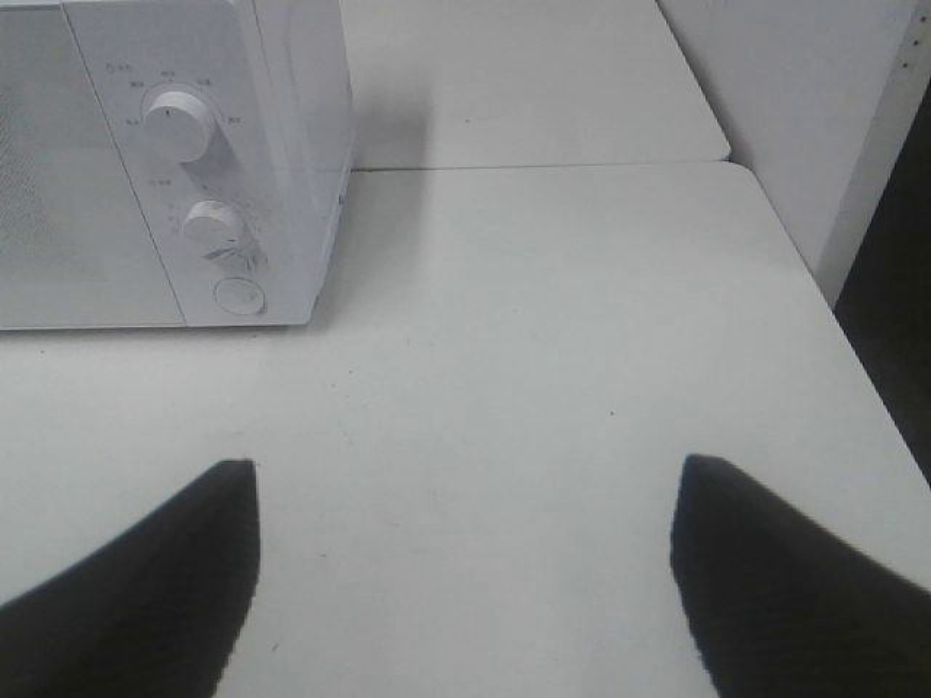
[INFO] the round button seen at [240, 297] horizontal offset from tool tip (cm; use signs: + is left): +15.3
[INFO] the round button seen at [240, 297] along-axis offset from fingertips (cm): 40.0
